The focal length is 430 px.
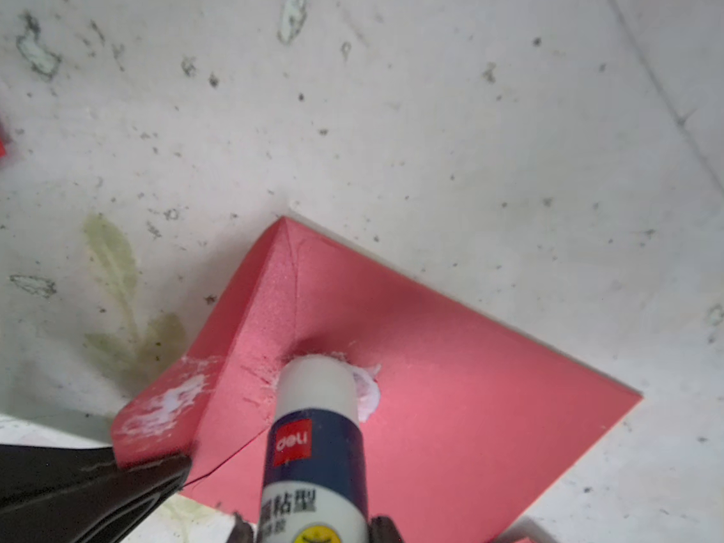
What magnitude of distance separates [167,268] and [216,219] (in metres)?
0.022

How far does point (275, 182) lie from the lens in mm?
110

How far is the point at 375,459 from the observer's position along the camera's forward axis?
142 millimetres

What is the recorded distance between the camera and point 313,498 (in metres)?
0.085

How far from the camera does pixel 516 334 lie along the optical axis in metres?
0.124

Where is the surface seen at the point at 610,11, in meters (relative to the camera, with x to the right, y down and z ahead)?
(0.049, -0.048, 0.097)

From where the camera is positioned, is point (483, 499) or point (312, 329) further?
point (483, 499)

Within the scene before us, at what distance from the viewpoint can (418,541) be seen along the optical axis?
0.511 feet

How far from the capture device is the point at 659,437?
5.35 inches

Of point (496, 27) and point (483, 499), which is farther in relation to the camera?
point (483, 499)

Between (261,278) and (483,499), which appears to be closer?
(261,278)

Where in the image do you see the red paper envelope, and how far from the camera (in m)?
(494, 430), 0.136 m

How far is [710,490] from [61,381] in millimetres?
212

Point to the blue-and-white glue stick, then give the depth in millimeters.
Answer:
(315, 455), 94 millimeters

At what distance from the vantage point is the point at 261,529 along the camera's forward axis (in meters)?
0.085

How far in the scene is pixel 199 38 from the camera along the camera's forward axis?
3.85 inches

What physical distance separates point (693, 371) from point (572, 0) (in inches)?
3.72

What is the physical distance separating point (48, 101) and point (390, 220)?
92 mm

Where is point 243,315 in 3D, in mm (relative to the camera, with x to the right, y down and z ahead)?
(-34, 12, 117)
